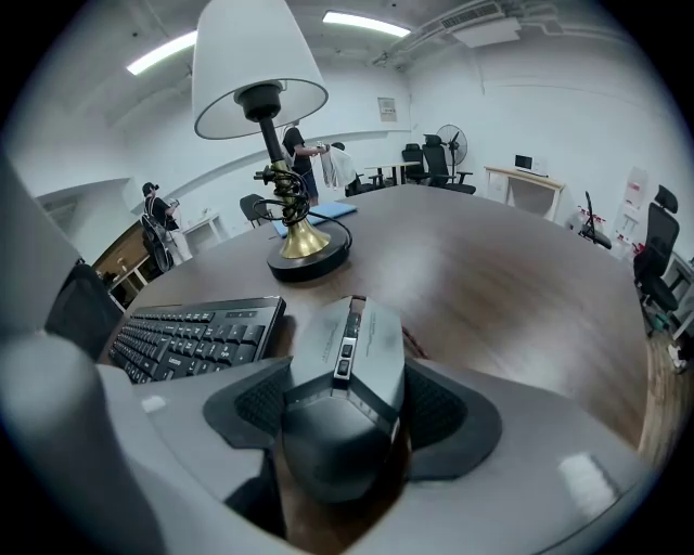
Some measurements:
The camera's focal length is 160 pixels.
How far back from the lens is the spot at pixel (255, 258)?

32.1 cm

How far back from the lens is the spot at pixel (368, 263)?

22.4 cm

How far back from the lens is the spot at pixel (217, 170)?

221.7 cm

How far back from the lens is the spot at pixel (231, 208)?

270.4 cm

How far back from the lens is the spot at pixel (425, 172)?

343.5 cm

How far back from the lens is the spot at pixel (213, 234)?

268.5 cm

